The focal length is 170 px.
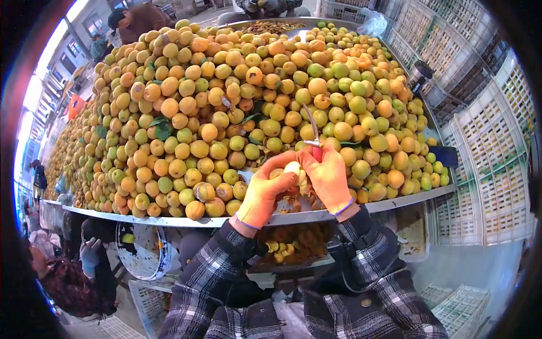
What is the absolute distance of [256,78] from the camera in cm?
40.2

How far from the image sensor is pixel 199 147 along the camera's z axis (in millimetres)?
410

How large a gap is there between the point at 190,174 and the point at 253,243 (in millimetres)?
228

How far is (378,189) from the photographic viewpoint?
400 millimetres

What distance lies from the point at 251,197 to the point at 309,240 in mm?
348

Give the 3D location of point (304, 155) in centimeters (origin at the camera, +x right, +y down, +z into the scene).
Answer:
(4.5, -3.2, 30.1)

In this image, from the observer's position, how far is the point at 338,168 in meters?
0.288

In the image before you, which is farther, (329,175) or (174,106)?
(174,106)

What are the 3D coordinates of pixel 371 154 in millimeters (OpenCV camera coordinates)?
(242, -49, 401)

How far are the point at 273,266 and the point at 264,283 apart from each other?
242mm

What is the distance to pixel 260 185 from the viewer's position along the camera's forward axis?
1.019 feet

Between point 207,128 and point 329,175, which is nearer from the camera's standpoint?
point 329,175

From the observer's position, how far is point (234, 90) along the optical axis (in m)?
0.398

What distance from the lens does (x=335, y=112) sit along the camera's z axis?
41.4 cm

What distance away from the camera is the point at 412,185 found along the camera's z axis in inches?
16.06

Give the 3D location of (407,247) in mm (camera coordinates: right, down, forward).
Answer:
(690, 393, 668)

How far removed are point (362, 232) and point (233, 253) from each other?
0.816 ft

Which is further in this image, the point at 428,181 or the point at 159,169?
the point at 428,181

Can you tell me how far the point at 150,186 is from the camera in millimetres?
383

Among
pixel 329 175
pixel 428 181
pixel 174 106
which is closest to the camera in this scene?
pixel 329 175

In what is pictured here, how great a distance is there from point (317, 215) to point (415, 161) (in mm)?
343

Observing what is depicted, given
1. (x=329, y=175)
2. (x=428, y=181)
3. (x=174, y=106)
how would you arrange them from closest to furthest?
(x=329, y=175), (x=174, y=106), (x=428, y=181)

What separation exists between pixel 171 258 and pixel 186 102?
545 millimetres
